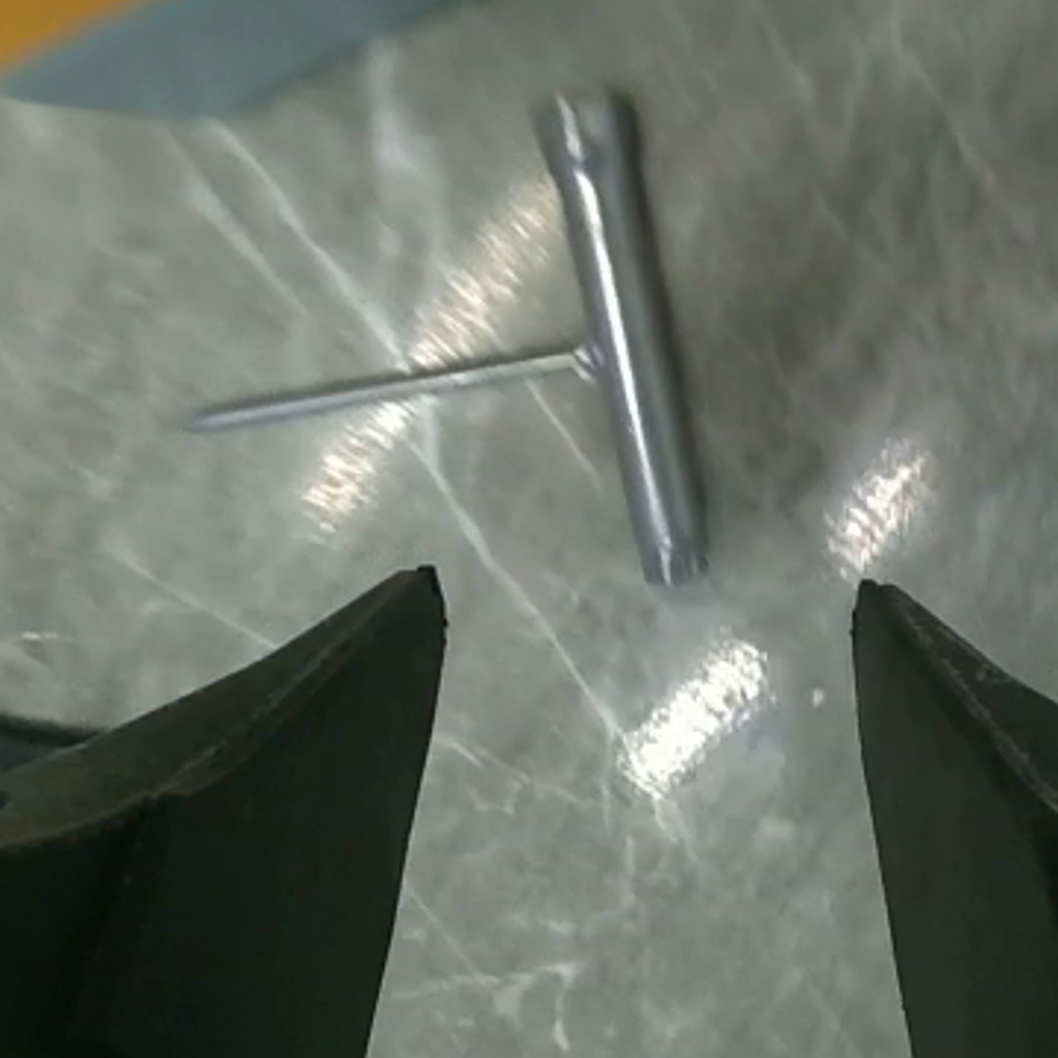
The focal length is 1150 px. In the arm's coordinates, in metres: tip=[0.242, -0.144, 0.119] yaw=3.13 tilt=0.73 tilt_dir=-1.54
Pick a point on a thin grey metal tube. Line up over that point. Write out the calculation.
Thin grey metal tube: pixel (589, 130)
Where the gripper would land: (685, 484)
Error right in the image ~ -0.021 m
Error up in the image ~ 0.073 m
Image right, in the arm's axes = (cos(yaw), sin(yaw)) = (cos(3.13), sin(3.13)) = (-1.000, 0.012)
Image up, in the arm's axes = (-sin(yaw), cos(yaw)) = (-0.012, -1.000)
Move = error right * image right + error up * image up = -0.021 * (-1.000, 0.012) + 0.073 * (-0.012, -1.000) = (0.020, -0.073) m
New position = tip + move = (0.242, -0.144) + (0.020, -0.073) = (0.262, -0.217) m
Length of the move = sqrt(0.020**2 + (-0.073)**2) = 0.076 m
Lined up before moving (within 0.02 m)? 0.076 >= 0.02, so no
